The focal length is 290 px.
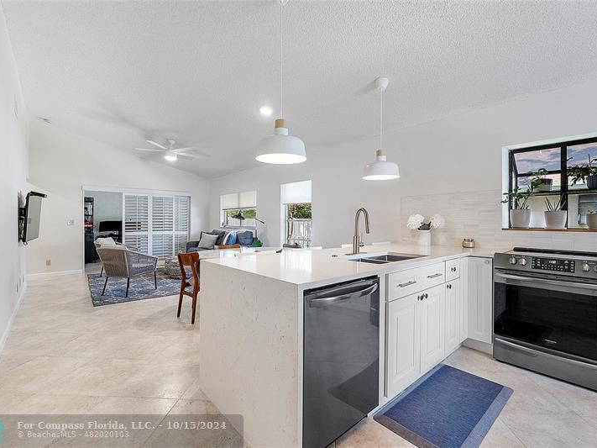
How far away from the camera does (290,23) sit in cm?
221

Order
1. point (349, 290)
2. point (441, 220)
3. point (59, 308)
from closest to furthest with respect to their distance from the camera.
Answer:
point (349, 290), point (441, 220), point (59, 308)

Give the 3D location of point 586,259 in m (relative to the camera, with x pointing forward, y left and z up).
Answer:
(2.03, -2.09, -0.26)

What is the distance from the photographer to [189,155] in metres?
6.33

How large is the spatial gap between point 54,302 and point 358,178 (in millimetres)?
4850

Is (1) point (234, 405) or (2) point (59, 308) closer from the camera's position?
(1) point (234, 405)

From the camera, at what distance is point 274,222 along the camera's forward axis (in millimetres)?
6213

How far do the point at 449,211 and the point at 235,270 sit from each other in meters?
2.74

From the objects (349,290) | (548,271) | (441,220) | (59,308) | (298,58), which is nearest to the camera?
(349,290)

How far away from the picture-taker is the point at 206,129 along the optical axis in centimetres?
474

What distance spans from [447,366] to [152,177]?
7565mm

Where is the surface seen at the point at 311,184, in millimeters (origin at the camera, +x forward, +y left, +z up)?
(5202, -251, 711)

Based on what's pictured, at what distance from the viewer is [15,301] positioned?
3.85 metres

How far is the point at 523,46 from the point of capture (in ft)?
7.09

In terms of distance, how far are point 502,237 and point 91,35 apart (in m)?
4.49

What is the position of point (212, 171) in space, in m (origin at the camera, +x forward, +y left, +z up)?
(7.70, 2.27, 1.37)

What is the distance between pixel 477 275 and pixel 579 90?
1.88m

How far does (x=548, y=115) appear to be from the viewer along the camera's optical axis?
266 cm

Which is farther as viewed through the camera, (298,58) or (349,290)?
(298,58)

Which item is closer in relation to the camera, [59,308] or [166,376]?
[166,376]

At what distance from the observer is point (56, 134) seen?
613cm

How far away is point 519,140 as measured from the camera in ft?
9.29

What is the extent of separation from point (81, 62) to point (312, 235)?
386 cm
